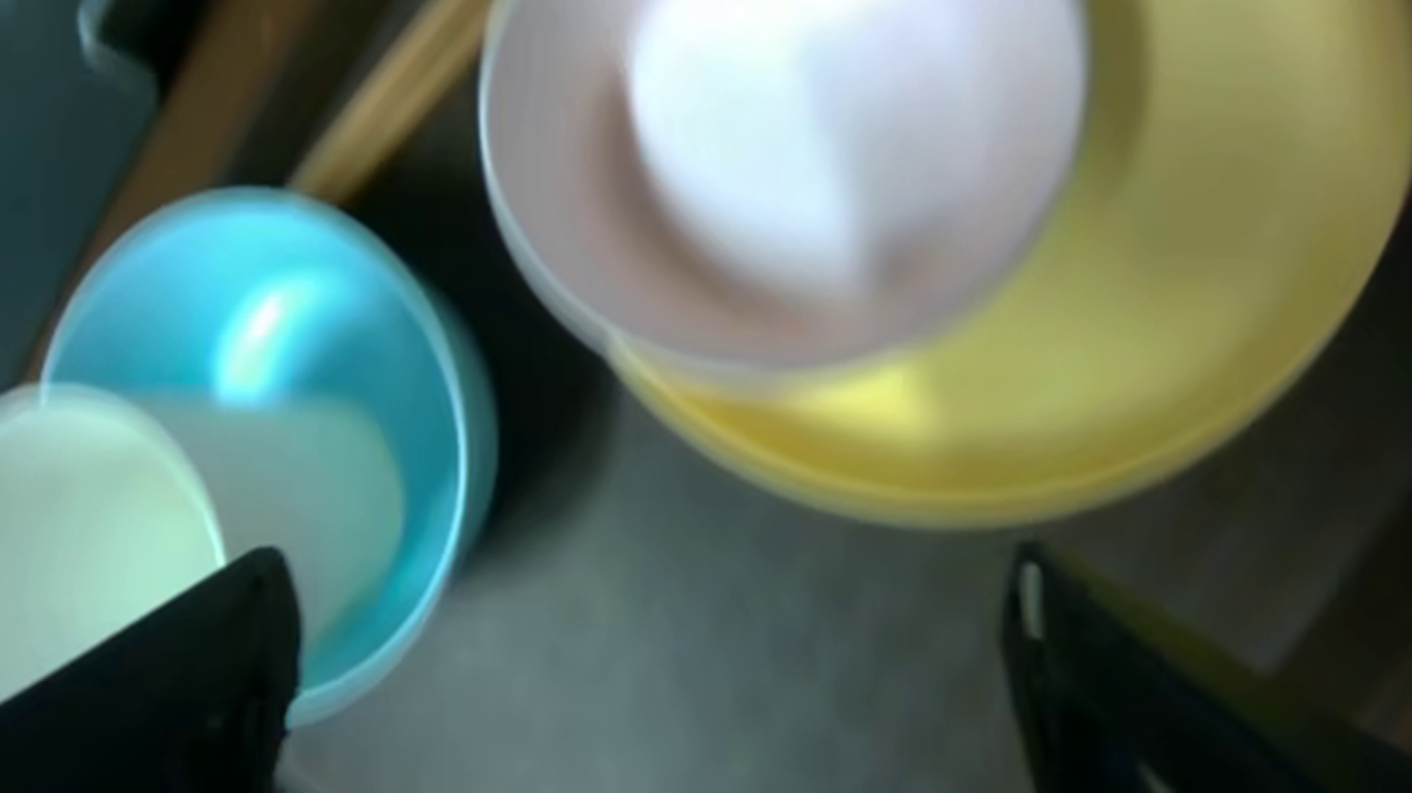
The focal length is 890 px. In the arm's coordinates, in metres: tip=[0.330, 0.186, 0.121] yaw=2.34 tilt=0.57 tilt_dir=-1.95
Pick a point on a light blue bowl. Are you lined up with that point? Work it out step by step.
Light blue bowl: pixel (243, 252)
Where the gripper would land: (766, 483)
Gap right in the image: about -0.130 m
Gap up in the image: about 0.057 m
Image right, in the arm's axes = (cos(yaw), sin(yaw)) = (cos(2.34), sin(2.34)) = (-0.696, 0.718)
Image up, in the arm's axes = (-sin(yaw), cos(yaw)) = (-0.718, -0.696)
Move = gap right * image right + gap up * image up = -0.130 * (-0.696, 0.718) + 0.057 * (-0.718, -0.696) = (0.050, -0.133) m
Goal = tip + move = (0.330, 0.186) + (0.050, -0.133) = (0.380, 0.053) m
Distance to move = sqrt(0.050^2 + (-0.133)^2) = 0.142 m
Lined up (within 0.02 m)? 0.142 >= 0.02, so no
